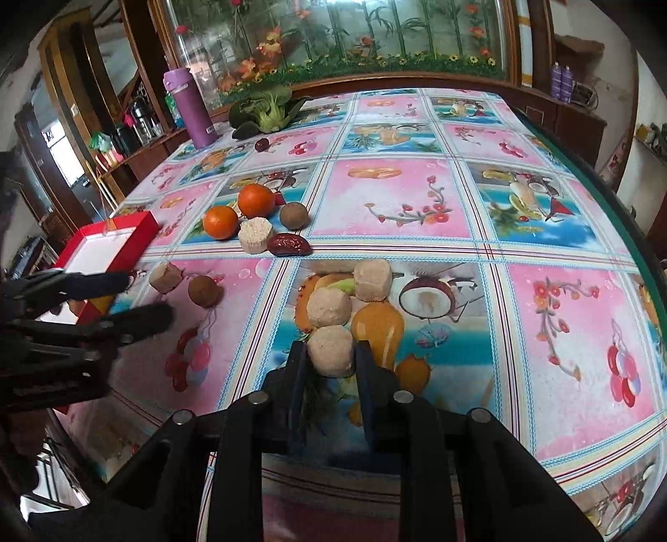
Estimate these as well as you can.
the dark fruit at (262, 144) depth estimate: 34.5 cm
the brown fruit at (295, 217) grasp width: 2.3 cm
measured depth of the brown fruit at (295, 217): 19.2 cm
